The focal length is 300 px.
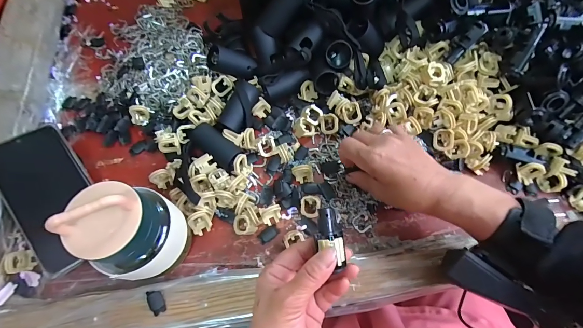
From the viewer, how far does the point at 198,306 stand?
0.284m

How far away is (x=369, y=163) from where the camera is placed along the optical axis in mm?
281

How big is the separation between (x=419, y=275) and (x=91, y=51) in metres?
0.516

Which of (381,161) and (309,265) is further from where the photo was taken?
(381,161)

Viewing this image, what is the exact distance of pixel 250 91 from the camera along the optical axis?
359 mm

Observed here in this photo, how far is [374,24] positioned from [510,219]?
27.3 centimetres

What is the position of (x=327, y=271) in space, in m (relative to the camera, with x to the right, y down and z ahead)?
(0.028, 0.083, 0.228)

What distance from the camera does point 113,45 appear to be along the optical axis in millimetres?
433

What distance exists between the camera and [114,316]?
0.921ft

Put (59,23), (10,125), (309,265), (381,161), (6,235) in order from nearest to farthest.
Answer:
(309,265) < (381,161) < (6,235) < (10,125) < (59,23)

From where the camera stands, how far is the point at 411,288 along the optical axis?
0.285 metres

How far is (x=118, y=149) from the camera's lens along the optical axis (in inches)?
14.53

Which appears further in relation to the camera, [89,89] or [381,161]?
[89,89]

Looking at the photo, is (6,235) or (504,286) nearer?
(504,286)

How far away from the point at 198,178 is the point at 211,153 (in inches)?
1.21

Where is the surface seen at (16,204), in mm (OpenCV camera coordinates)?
(-290, 42, 312)

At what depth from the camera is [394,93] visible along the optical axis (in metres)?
0.365

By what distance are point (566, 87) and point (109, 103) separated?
550mm

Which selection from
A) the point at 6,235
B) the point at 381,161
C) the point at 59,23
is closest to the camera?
the point at 381,161

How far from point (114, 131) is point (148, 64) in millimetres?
99

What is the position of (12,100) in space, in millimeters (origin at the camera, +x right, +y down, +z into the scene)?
(-335, -76, 355)

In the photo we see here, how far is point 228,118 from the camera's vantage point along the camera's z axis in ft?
1.168

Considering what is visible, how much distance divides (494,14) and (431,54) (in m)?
0.081
